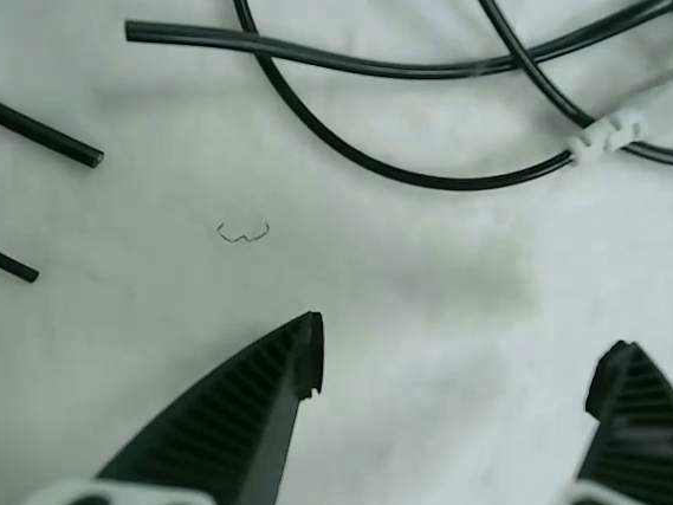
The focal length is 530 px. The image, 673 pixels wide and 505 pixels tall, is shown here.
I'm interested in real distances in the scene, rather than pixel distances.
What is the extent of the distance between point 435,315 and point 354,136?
0.05m

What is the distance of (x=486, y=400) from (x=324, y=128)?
0.08 meters

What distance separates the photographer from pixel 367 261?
0.443 feet

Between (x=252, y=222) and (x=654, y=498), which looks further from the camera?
(x=252, y=222)

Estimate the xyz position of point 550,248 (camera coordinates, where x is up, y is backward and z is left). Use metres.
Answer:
(0.001, -0.136, -0.055)

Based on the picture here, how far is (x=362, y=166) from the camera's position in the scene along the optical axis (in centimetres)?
13.0

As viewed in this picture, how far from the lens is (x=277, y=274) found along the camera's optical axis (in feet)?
0.44

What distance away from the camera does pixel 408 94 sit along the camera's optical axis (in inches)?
5.18

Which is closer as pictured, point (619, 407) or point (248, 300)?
point (619, 407)

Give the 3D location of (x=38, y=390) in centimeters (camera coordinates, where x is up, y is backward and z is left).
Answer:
(-3.4, -13.5, 7.4)

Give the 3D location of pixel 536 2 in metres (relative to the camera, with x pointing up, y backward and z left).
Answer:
(0.061, -0.130, -0.049)

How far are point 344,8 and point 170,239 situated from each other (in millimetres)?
70

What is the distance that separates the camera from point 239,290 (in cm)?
13.4

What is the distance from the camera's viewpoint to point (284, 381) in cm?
10.5

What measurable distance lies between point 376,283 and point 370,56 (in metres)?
0.06

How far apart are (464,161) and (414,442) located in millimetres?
74

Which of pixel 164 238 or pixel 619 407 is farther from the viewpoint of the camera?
pixel 164 238

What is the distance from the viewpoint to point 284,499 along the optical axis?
13.9 cm

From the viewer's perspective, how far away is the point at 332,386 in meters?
0.14

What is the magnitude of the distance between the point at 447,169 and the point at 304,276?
4.5cm

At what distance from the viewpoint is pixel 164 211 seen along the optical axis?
0.13m
